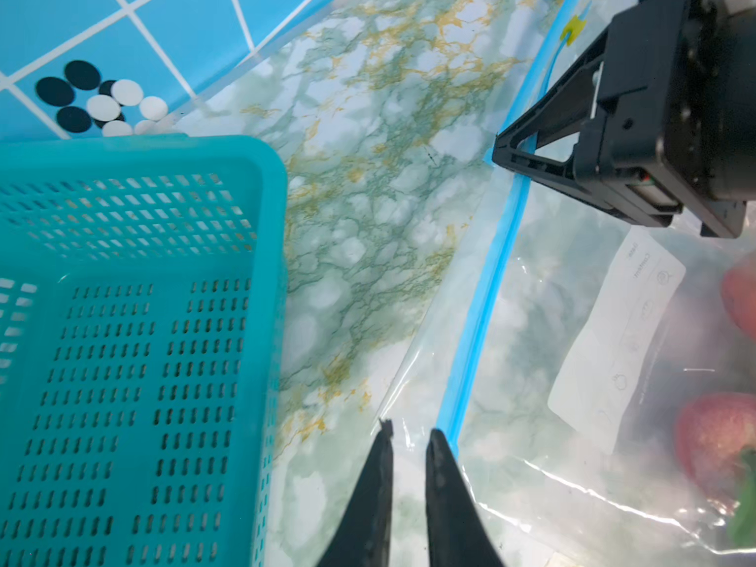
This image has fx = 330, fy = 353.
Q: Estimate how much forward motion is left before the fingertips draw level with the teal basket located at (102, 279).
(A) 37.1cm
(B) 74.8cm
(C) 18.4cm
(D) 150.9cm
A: C
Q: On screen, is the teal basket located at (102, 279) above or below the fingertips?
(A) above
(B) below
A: A
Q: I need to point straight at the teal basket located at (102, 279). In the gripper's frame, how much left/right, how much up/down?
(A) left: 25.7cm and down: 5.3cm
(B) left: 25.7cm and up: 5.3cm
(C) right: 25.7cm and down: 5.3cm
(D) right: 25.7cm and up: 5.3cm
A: A
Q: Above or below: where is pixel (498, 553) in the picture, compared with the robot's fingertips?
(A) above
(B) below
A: B
